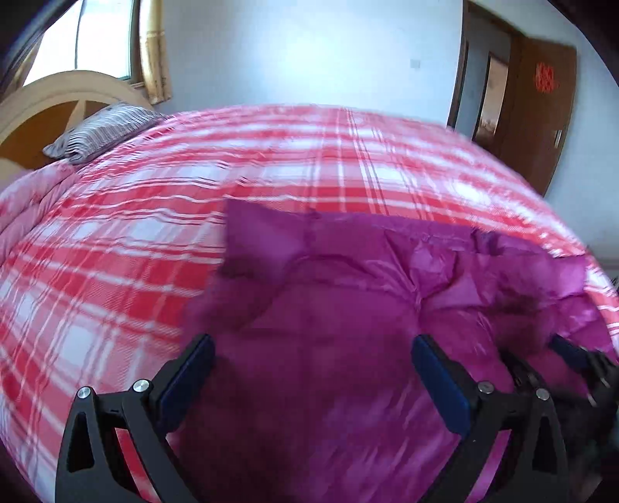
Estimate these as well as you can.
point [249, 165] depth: 0.381 meters.
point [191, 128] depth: 0.648 meters.
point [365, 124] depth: 0.673 meters.
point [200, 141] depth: 0.503 meters.
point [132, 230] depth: 0.240 meters.
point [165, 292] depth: 0.183 meters.
